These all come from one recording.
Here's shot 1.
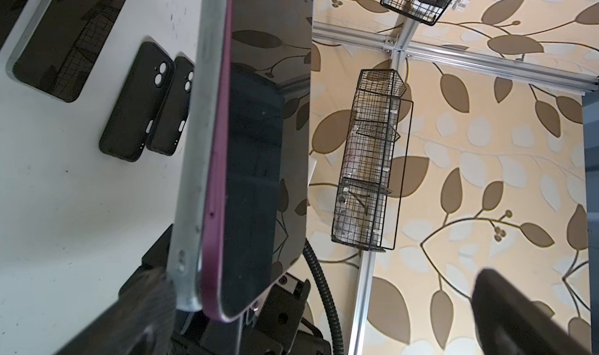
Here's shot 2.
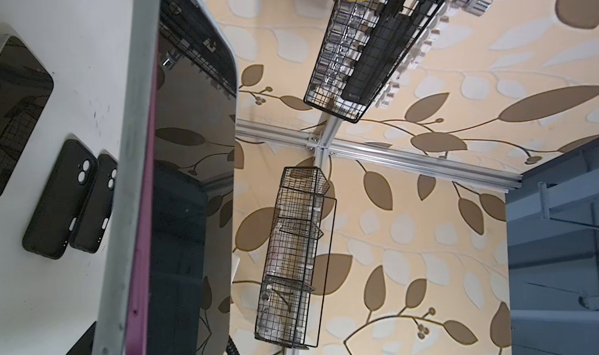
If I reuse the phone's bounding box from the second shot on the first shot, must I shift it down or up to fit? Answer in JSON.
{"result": "up"}
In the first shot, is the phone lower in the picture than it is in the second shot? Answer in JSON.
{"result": "no"}
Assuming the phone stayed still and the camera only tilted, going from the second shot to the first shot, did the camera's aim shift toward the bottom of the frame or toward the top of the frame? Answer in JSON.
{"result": "toward the bottom of the frame"}
